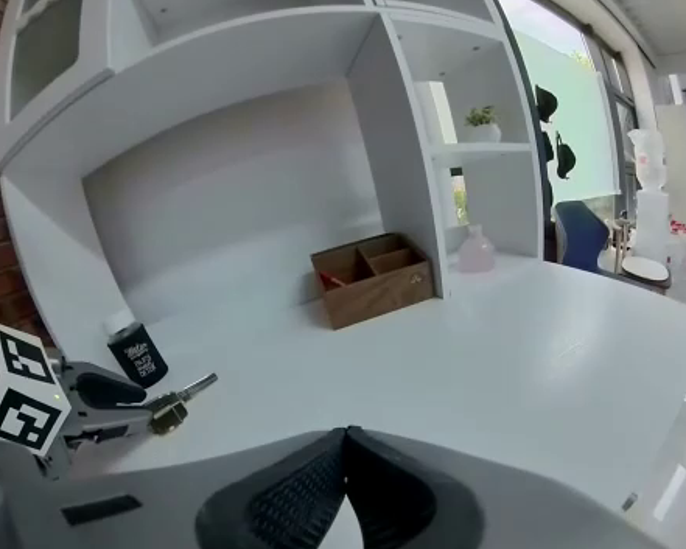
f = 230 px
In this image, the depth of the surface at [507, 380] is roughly 7.4 in.
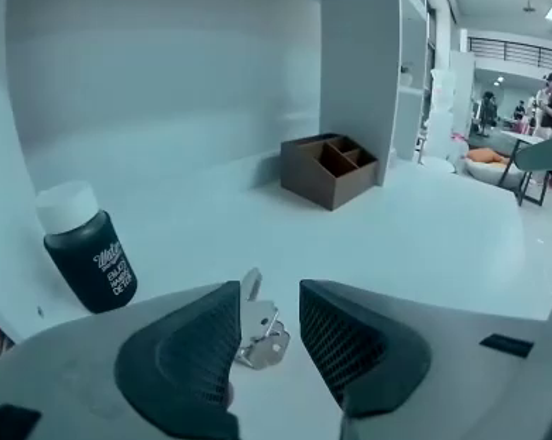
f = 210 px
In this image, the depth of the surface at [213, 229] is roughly 14.7 in.
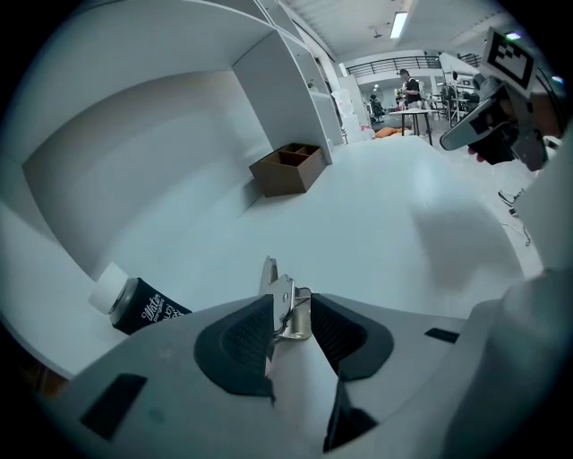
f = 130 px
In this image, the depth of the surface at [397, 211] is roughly 7.0 in.
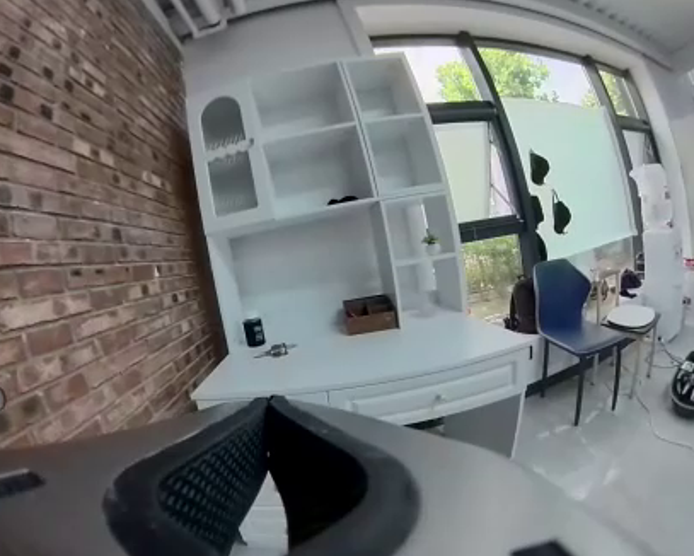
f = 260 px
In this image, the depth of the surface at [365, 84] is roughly 43.1 in.
